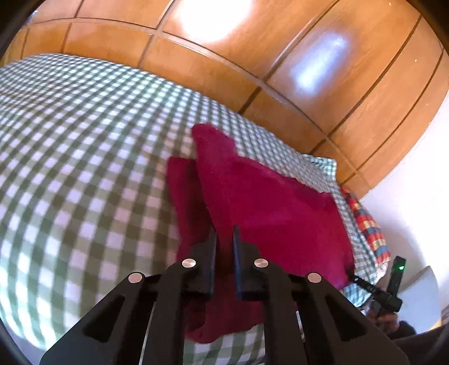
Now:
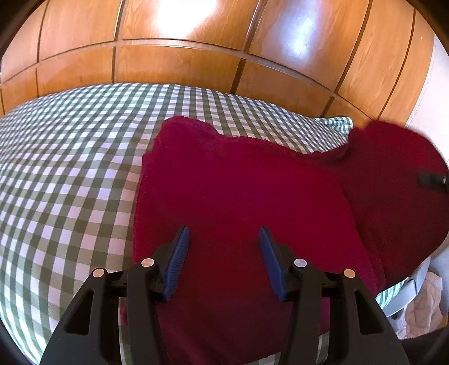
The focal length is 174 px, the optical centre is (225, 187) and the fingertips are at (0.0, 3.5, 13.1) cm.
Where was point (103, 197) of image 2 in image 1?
[136, 180]
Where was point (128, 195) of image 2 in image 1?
[158, 183]
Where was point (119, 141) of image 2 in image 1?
[148, 132]
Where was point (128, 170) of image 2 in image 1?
[157, 162]
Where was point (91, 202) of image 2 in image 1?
[124, 180]
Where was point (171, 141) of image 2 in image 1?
[203, 147]
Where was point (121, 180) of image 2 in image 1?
[152, 169]
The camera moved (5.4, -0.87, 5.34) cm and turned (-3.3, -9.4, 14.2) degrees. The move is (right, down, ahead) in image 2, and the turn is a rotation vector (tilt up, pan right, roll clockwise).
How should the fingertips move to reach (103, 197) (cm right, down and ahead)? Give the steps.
Same point in image 1: (136, 180)
Lens distortion: too large to triangulate
Estimated depth ≈ 15.2 cm
Right of the camera ≈ -12.9 cm
Down from the camera ≈ 1.1 cm
From the fingertips = (right, down, depth) - fingertips = (-12.9, 1.1, 15.2) - (0.0, 3.5, 13.1) = (-12.9, -2.4, 2.1) cm
Would the fingertips close on that exact spot? no
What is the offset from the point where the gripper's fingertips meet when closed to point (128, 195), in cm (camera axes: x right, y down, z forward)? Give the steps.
Same point in image 1: (158, 183)
Lens distortion: too large to triangulate
Estimated depth ≈ 16.4 cm
Right of the camera ≈ -10.3 cm
Down from the camera ≈ 0.9 cm
From the fingertips = (right, down, depth) - fingertips = (-10.3, 0.9, 16.4) - (0.0, 3.5, 13.1) = (-10.3, -2.6, 3.3) cm
Would the fingertips close on that exact spot? no
